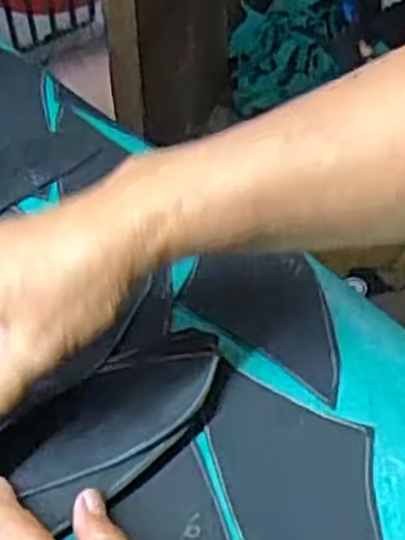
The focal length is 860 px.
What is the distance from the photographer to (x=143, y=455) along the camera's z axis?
404 mm

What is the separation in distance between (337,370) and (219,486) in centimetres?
8.7

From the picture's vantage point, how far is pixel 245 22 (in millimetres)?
1674

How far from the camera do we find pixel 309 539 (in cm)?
38.7

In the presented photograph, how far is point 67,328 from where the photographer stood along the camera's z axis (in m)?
0.339

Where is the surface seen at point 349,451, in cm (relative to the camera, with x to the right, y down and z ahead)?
(6.9, 8.6, 41.0)

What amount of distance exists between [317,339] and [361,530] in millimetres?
104

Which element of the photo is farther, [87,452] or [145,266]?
[87,452]

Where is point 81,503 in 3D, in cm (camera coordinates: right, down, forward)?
(-5.4, 10.5, 37.8)

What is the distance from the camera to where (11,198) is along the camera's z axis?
51.9 centimetres

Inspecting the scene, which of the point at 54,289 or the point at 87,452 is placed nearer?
the point at 54,289

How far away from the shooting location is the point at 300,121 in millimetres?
355

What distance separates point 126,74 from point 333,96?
3.188ft

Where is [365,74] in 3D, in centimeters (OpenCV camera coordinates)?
(6.4, -7.8, 35.7)

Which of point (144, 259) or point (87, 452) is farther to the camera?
point (87, 452)

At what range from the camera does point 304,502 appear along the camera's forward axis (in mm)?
397

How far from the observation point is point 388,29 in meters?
1.601

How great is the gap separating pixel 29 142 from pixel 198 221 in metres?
0.241

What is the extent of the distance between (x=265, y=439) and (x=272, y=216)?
0.124 meters

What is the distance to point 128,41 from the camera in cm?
123.6

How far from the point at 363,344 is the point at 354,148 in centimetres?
14.3
